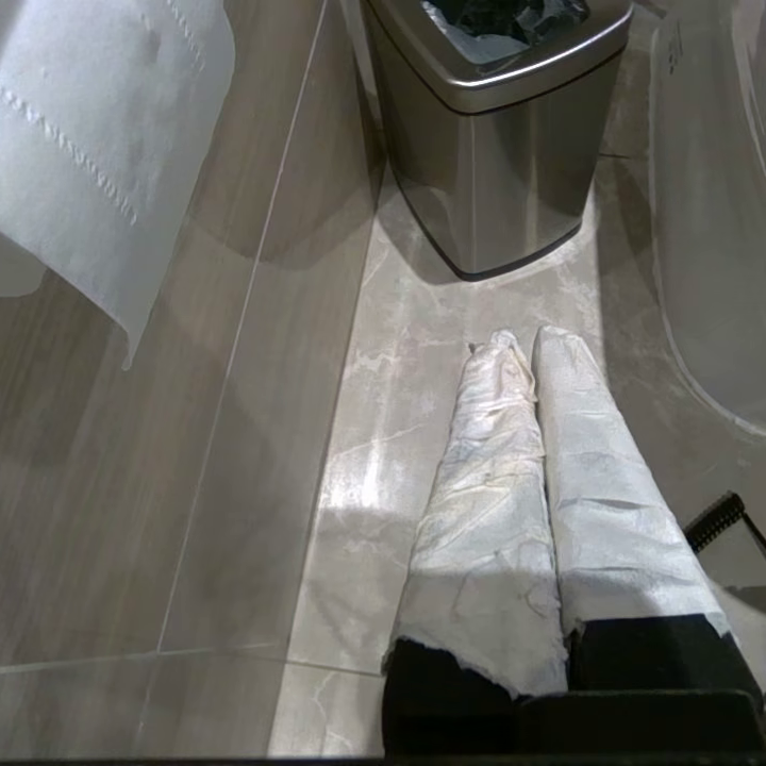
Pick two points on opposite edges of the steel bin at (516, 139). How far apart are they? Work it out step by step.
Actual span ≈ 21.1 cm
Opposite edges: (385, 139), (601, 139)
Apparent span = 601 − 385 = 216 px
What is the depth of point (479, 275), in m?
0.806
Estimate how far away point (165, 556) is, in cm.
41.6
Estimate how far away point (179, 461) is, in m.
0.420
